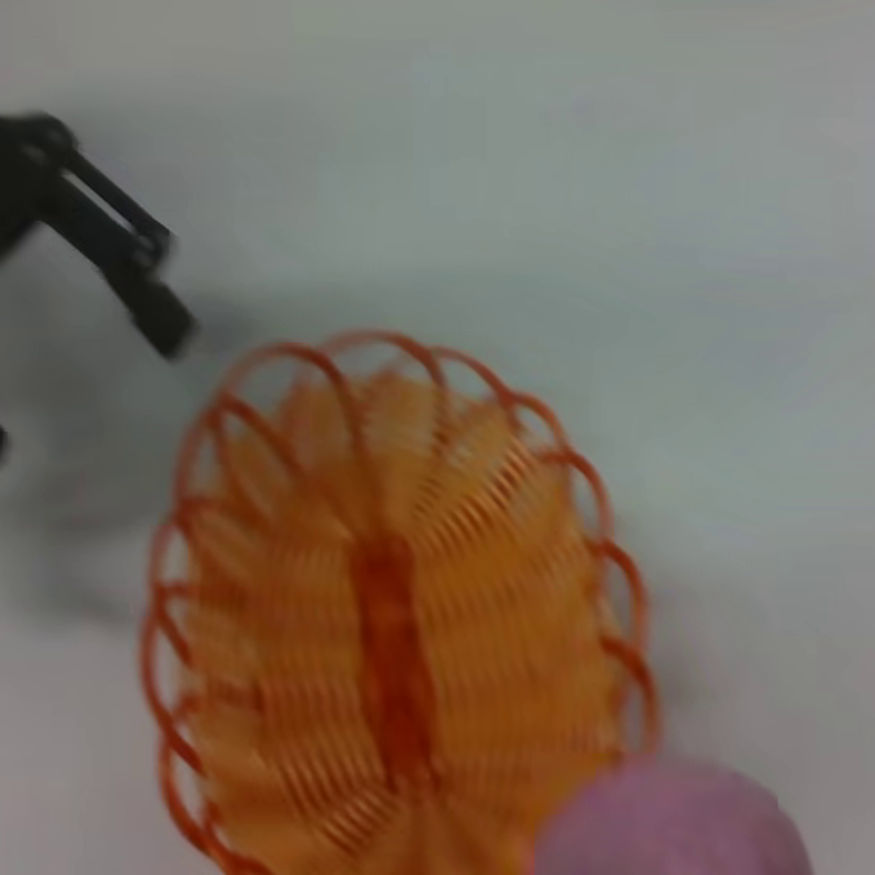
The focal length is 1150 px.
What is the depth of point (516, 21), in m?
0.53
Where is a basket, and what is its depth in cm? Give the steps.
Pixel: (394, 664)
Edge pixels: (151, 603), (645, 603)
Size in the image = 645 − 151 = 494 px
Actual size ≈ 13.8 cm
Distance from the camera = focal length × actual size / size in the image = 1150 × 13.8 / 494 = 32.1 cm
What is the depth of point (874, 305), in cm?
42.1
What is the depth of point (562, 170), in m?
0.47
